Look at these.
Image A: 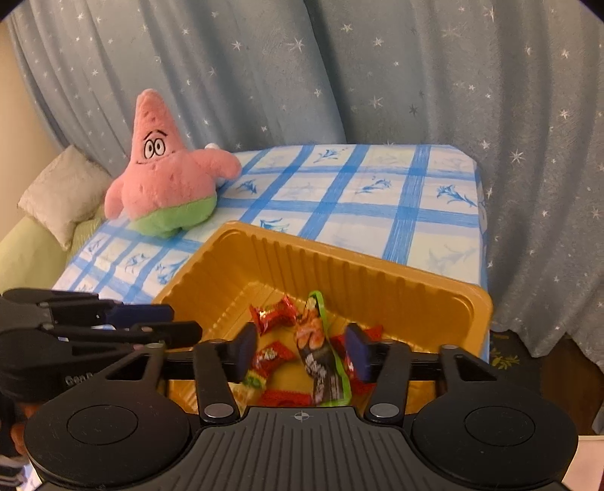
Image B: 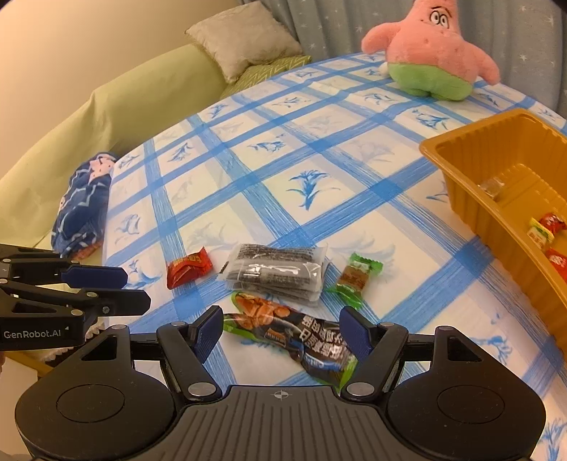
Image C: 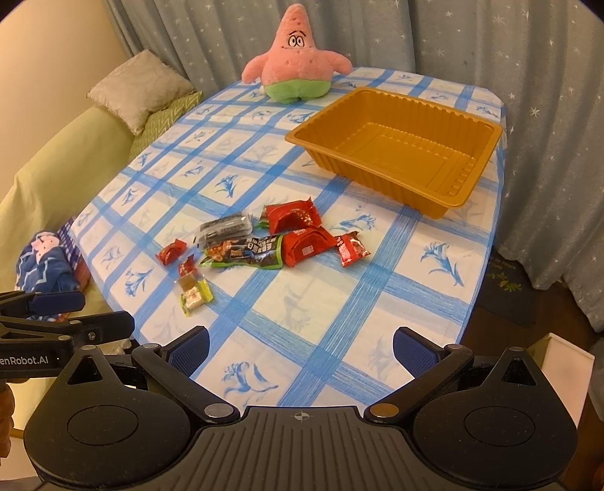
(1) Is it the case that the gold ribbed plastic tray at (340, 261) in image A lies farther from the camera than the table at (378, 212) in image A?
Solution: no
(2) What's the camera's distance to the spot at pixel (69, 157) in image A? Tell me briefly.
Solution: I'd estimate 100.4 cm.
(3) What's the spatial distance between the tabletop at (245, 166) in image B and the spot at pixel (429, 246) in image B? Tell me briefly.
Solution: Estimated: 24.7 cm.
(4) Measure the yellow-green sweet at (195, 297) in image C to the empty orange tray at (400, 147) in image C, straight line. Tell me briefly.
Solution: They're about 38.5 cm apart.
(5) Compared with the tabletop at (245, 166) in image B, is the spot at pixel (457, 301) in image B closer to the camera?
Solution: yes
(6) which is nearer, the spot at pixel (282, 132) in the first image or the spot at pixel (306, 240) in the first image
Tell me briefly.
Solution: The spot at pixel (306, 240) in the first image is closest.
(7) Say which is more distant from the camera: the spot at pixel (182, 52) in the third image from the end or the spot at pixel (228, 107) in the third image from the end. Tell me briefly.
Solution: The spot at pixel (228, 107) in the third image from the end is deeper.
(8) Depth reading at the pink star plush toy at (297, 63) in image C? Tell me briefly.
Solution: Approximately 50.1 cm.
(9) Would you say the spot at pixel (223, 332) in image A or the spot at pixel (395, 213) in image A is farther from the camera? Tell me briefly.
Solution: The spot at pixel (395, 213) in image A is farther.
